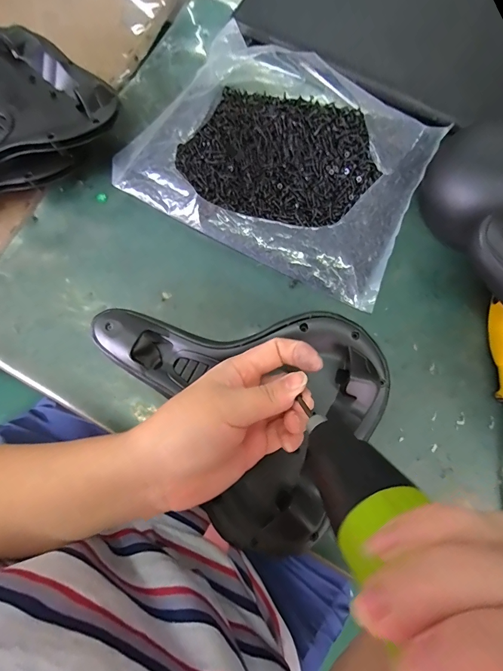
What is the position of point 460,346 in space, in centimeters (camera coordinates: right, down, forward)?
(20.7, 1.1, 35.5)

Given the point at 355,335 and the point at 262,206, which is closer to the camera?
the point at 355,335

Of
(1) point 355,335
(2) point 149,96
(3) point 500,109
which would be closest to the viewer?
(1) point 355,335

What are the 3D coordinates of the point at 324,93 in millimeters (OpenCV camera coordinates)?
(84, -278, 412)

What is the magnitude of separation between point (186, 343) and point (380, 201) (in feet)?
0.809

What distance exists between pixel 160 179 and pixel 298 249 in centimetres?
16.3

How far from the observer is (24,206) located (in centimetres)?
39.6

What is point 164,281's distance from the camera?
1.221ft

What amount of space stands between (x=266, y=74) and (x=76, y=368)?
391 mm

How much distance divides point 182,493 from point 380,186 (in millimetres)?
342

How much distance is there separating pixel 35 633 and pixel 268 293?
0.297 metres

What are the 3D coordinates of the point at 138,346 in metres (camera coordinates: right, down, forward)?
(-0.099, 0.010, 0.315)

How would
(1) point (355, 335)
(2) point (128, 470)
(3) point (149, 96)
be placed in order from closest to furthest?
1. (2) point (128, 470)
2. (1) point (355, 335)
3. (3) point (149, 96)

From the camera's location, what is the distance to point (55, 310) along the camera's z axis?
1.206 ft

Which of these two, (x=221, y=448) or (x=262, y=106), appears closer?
(x=221, y=448)

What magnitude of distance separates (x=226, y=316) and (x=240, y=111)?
234 millimetres

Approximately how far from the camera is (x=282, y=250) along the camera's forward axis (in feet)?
1.196

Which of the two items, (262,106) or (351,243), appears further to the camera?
(262,106)

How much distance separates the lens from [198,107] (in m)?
0.383

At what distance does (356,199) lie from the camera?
0.369 meters

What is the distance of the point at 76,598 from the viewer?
0.179 metres

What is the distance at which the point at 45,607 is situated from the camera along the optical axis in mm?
165

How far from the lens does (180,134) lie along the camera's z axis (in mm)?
383
